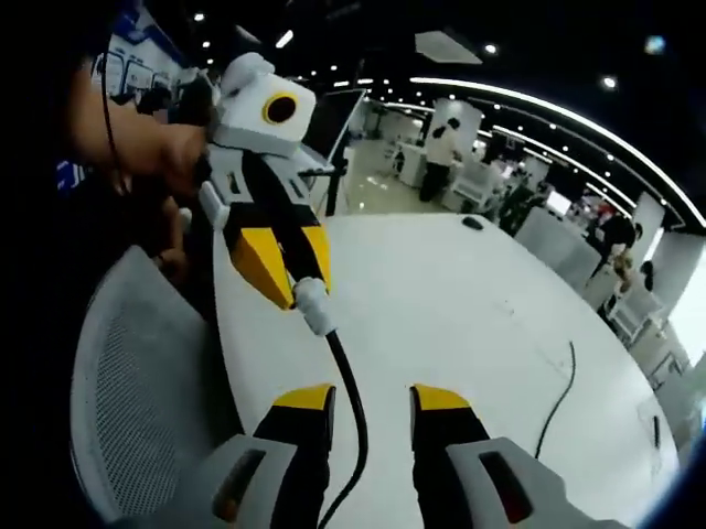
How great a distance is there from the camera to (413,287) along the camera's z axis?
49.2 centimetres

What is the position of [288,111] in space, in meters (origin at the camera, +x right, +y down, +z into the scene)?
(-0.059, -0.127, 0.145)

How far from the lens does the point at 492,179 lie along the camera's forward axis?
244.6cm

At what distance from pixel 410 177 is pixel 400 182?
27.8cm

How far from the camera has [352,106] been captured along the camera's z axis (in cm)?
49.1

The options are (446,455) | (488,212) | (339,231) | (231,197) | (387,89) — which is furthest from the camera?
(387,89)

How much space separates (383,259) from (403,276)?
66mm

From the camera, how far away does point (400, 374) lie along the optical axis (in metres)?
0.32

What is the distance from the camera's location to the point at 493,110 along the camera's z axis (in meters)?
4.08

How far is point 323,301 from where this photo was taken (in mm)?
124

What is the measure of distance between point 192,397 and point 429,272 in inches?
21.04

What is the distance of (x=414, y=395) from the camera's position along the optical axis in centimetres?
9.2

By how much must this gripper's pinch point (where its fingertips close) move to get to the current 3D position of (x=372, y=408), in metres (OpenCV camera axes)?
(0.008, 0.114, 0.143)

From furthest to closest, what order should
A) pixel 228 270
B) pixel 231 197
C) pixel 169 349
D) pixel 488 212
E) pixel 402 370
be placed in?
pixel 488 212, pixel 228 270, pixel 402 370, pixel 169 349, pixel 231 197

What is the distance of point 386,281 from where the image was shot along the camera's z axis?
19.19 inches

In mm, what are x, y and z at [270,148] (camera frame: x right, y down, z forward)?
(-74, -101, 159)

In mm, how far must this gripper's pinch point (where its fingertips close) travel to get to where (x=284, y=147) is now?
185

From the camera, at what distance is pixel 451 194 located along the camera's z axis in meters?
3.15

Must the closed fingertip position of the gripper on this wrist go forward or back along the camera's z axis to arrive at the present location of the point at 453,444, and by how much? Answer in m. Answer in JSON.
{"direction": "back", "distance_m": 0.071}

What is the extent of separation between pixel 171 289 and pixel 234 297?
0.12 meters

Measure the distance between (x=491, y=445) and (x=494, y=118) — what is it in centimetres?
684.4

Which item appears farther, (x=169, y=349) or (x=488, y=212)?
(x=488, y=212)

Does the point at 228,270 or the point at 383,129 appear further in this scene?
the point at 383,129

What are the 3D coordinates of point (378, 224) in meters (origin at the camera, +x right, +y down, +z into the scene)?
(0.049, -0.151, 0.706)

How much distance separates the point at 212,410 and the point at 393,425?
0.23 metres

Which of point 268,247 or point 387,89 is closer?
point 268,247

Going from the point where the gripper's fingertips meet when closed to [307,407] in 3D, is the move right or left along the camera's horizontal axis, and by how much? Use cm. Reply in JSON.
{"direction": "left", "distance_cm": 2.6}
